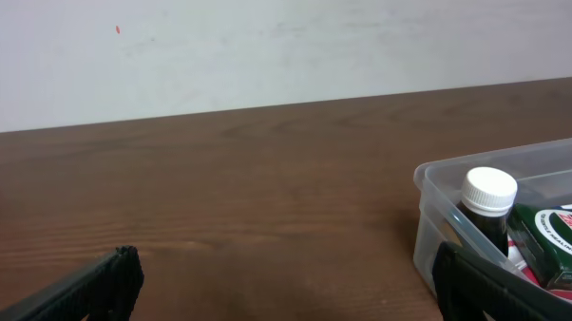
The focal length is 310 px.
Which side of the fingers is the green packet on, and how far over, in millimeters? Leave out the unit. Use signs: + is left.
Answer:
-202
How far does the hand need to go straight ahead to be even with the container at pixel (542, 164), in millimeters? Leave out the unit.
Answer:
170
What is the Euclidean distance from the gripper fingertips to the bottle at pixel (489, 187), in millimeters? Leave out the unit.
Answer:
174
